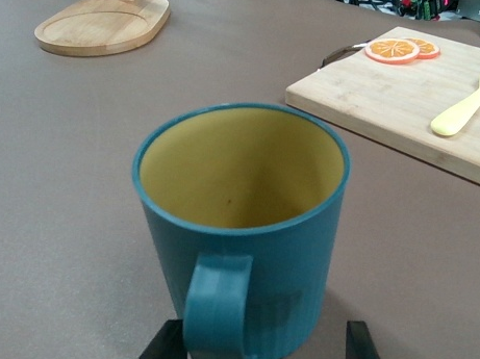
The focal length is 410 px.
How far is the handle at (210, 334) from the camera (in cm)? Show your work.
True span ≈ 1.8 cm
Endpoints: (183, 336), (245, 333)
Span in the image = √((245 − 183)² + (336 − 333)²) = 62 px
Distance from the camera = focal length × true span / span in the image = 410 × 1.8 / 62 = 11.9 cm
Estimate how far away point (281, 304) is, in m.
0.153
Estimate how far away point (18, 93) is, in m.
0.380
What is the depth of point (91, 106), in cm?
36.6
